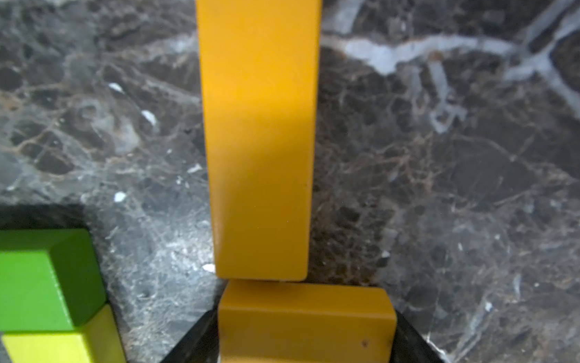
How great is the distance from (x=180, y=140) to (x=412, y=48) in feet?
0.253

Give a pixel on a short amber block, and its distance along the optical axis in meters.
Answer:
(305, 346), 0.078 meters

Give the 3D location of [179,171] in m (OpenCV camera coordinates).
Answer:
(-0.038, -0.003, 0.081)

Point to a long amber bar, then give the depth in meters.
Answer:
[258,135], 0.062 meters

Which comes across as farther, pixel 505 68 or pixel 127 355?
pixel 127 355

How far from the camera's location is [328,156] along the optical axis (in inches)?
3.05

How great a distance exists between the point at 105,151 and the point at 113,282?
0.049m

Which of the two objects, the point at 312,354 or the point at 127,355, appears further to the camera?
the point at 127,355

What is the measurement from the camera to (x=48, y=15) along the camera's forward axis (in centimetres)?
7.1

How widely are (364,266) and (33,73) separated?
124mm

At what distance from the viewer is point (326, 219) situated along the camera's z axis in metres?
0.083

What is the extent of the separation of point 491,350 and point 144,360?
152 millimetres

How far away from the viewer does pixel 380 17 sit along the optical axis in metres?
0.066

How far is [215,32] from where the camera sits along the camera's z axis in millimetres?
56

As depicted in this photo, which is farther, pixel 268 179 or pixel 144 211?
pixel 144 211

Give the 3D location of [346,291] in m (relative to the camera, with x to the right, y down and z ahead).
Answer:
(0.021, 0.038, 0.084)

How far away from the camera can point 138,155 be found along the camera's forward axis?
80 millimetres

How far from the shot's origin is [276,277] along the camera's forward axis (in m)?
0.073

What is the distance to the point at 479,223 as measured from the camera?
0.081 metres
